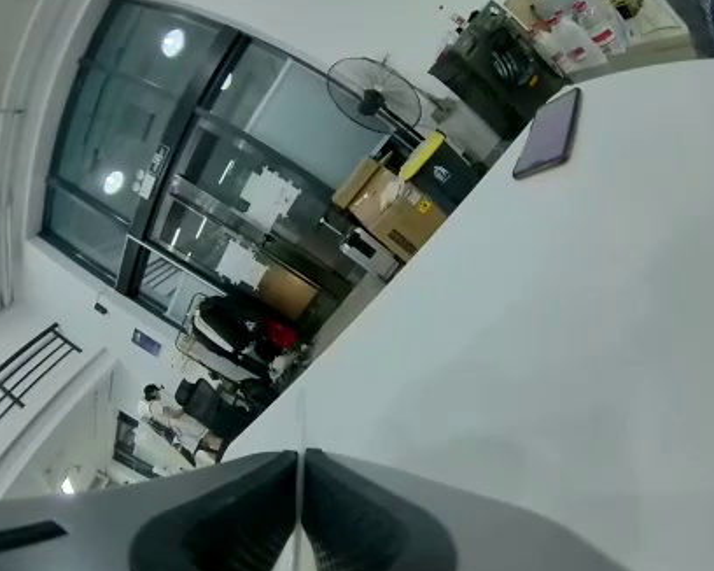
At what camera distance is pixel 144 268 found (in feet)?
9.36

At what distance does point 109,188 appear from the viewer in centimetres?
244.9

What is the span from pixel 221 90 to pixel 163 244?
6.263ft

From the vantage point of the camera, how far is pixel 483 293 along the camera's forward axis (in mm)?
255

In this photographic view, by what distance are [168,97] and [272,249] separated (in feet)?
7.00

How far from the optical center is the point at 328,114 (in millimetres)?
2465

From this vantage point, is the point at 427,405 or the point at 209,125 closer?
the point at 427,405

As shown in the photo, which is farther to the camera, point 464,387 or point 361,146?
point 361,146

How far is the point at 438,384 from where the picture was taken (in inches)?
9.04

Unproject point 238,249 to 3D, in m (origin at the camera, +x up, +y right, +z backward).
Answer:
(0.443, -1.346, -2.864)

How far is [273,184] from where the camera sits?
2648 millimetres

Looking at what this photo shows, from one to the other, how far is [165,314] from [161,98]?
9.122 ft

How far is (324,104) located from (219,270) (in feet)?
7.16

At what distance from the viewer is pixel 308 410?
0.40 meters

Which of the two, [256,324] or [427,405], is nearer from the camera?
[427,405]

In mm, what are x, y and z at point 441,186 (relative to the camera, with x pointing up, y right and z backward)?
(707, 613, -1878)

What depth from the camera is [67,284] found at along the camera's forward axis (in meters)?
2.45
